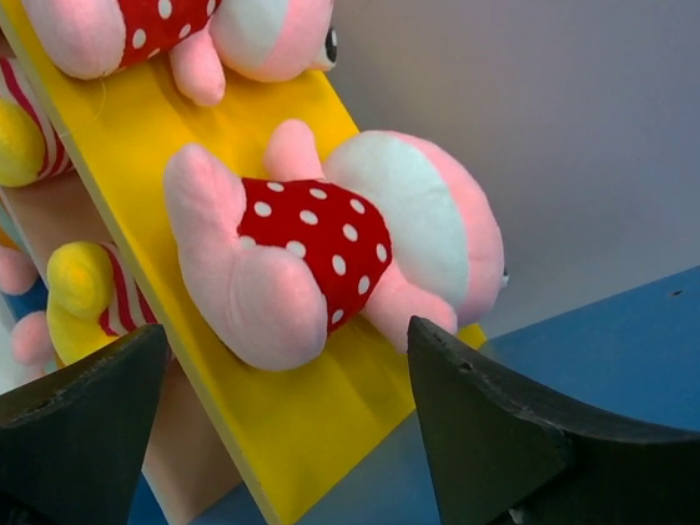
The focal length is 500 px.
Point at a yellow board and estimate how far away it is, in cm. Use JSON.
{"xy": [296, 429], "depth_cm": 23.7}
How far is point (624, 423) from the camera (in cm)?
7.1
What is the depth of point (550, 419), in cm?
7.2
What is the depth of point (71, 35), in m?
0.196
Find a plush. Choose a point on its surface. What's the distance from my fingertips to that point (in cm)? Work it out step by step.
Where the fingertips would meet: pixel (286, 332), depth ~ 14.9 cm
Plush: pixel (382, 232), depth ~ 23.1 cm
Ahead = object depth - fingertip depth = 23.1 - 14.9 = 8.2 cm
Right of the fingertips ~ 4.2 cm
Down from the fingertips ~ -3.6 cm
Straight-line distance = sqrt(ahead**2 + right**2 + down**2) = sqrt(8.2**2 + 4.2**2 + (-3.6)**2) = 9.9 cm
